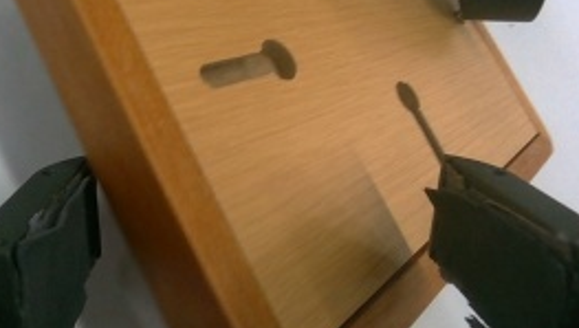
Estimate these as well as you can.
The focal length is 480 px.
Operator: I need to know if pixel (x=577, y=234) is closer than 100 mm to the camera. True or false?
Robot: true
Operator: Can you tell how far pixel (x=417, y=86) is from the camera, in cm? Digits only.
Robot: 14.6
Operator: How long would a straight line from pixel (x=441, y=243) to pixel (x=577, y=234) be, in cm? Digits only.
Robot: 2.9
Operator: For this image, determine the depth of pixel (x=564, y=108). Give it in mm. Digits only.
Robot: 265
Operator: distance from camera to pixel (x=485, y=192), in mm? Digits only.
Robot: 86
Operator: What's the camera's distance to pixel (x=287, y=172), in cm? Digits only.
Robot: 8.6
